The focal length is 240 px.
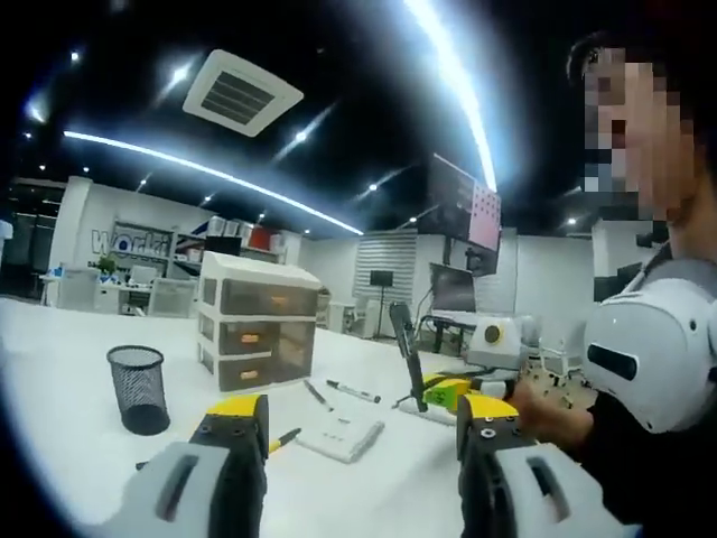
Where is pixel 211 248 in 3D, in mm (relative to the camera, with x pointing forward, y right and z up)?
(2712, -2062, 500)

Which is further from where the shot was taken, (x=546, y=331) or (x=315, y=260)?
(x=315, y=260)

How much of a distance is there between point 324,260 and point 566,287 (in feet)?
19.467

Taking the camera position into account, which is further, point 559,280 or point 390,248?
point 390,248

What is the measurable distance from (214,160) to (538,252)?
6.047 meters

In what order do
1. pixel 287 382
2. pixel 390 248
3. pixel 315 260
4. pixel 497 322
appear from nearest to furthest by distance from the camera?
1. pixel 497 322
2. pixel 287 382
3. pixel 390 248
4. pixel 315 260

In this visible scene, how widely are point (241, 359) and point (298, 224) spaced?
5.897 metres

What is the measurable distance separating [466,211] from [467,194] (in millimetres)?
88

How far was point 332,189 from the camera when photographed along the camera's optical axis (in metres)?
3.933

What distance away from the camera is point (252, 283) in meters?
0.383

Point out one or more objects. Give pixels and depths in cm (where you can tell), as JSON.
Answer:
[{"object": "yellow pencil", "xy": [281, 438], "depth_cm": 24.7}, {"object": "person", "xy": [661, 140]}, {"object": "black mesh pen cup", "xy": [138, 387]}]

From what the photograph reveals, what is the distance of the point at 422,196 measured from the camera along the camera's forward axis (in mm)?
3879

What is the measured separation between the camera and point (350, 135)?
2437 millimetres

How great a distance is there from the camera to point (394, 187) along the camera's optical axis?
3.701 m

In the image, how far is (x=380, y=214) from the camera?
487.3 cm

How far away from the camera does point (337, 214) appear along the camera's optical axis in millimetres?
5001

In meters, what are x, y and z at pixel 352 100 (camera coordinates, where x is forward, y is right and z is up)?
(1.849, -0.108, 1.861)

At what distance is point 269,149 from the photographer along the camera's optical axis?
8.815 ft
